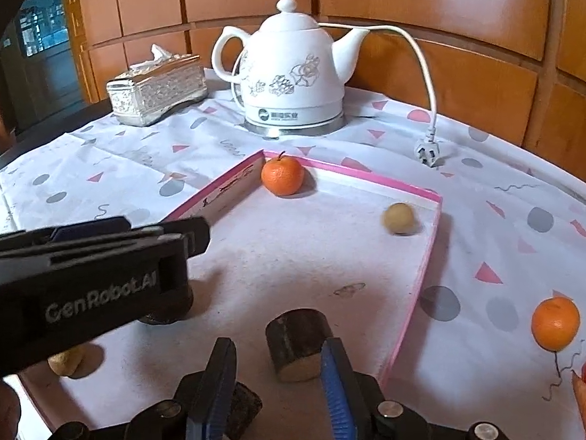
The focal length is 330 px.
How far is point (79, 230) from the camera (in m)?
0.149
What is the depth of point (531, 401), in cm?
14.9
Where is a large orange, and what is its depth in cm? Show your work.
Position in the image: (280, 174)
Edges: (264, 165), (301, 185)
Apparent size = √((301 - 264)² + (185 - 165)²) = 42 px
Actual size ≈ 3.9 cm
Distance = focal length × actual size / apparent size = 330 × 3.9 / 42 = 30.6 cm
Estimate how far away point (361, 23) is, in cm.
41.2
